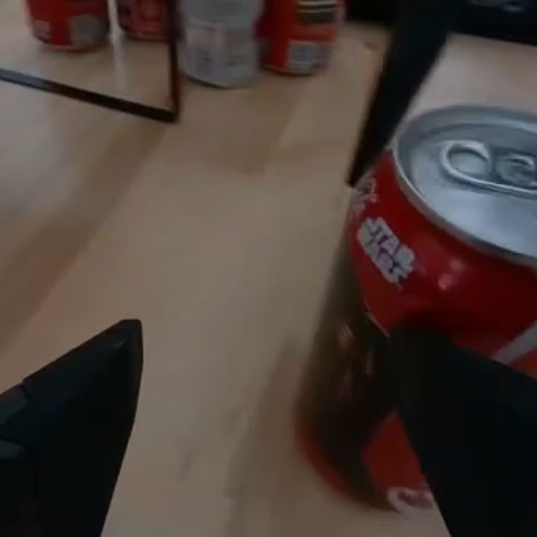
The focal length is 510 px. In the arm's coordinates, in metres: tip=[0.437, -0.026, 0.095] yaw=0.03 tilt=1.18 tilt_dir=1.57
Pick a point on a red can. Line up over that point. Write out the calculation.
Red can: at (298, 7)
Where the gripper would land: (238, 518)
Offset right in the picture ≈ 0.042 m
Offset up in the picture ≈ 0.303 m
Picture right, in the arm's axes = (cos(yaw), sin(yaw)) = (cos(0.03), sin(0.03)) = (1.000, 0.030)
Picture up, in the arm's axes = (-sin(yaw), cos(yaw)) = (-0.030, 1.000)
Move = offset right × picture right + offset up × picture up = 0.042 × (1.000, 0.030) + 0.303 × (-0.030, 1.000) = (0.033, 0.304) m
Goal = tip + move = (0.437, -0.026) + (0.033, 0.304) = (0.470, 0.278) m
Distance to move = √(0.033² + 0.304²) = 0.306 m
Already lined up (within 0.02 m)? 0.306 ≥ 0.02, so no
